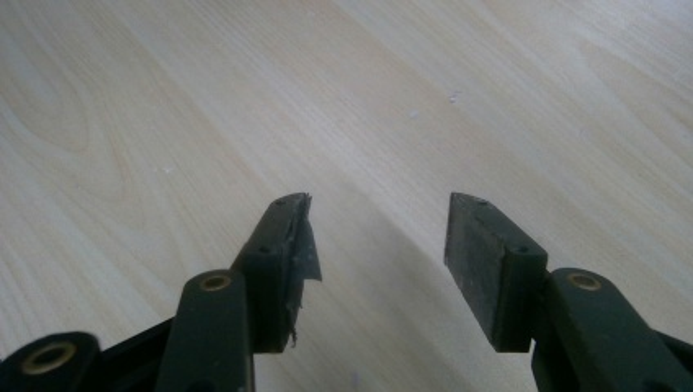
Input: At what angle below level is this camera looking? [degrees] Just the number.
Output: 73
